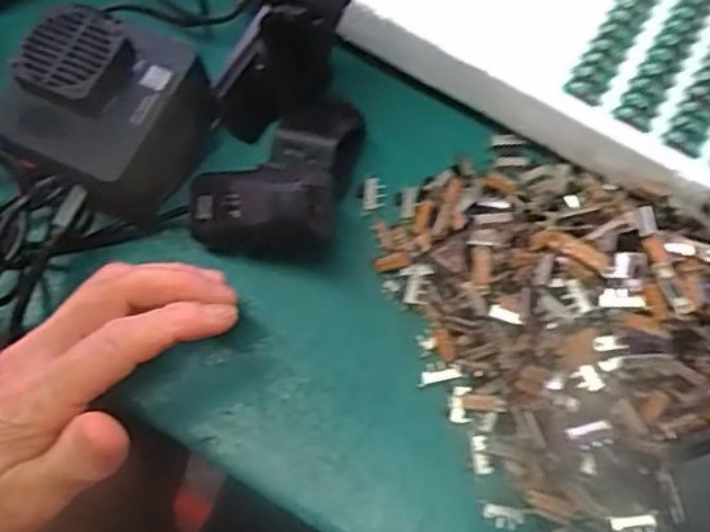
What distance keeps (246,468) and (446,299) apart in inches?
4.50

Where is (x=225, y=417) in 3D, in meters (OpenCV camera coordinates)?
(-0.057, 0.067, 0.351)

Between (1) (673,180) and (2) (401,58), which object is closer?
(1) (673,180)

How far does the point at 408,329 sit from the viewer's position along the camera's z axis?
360 millimetres

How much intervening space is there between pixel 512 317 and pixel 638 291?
0.180ft

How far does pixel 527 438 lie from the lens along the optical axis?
0.335 metres

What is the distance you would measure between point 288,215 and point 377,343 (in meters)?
0.076

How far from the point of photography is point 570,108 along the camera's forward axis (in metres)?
0.360

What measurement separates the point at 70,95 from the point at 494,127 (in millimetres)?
199

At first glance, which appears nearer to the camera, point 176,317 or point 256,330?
point 176,317

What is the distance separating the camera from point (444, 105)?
39.6 cm

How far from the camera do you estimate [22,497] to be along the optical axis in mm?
287

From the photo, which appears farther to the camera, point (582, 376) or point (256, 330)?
point (256, 330)

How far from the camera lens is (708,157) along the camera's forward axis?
35.5 cm

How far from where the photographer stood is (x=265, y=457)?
345 mm

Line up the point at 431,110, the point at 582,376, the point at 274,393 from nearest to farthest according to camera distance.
the point at 582,376 < the point at 274,393 < the point at 431,110

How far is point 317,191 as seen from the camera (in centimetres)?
32.8

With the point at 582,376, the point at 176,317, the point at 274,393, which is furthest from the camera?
the point at 274,393

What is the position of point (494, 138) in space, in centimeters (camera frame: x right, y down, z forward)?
(7.0, -6.4, 39.3)

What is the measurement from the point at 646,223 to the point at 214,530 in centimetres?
37.0

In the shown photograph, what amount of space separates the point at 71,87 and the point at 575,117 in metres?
0.224

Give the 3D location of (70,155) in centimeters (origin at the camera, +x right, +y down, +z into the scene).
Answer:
(-12.3, -4.8, 34.4)

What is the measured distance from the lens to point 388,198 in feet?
1.264
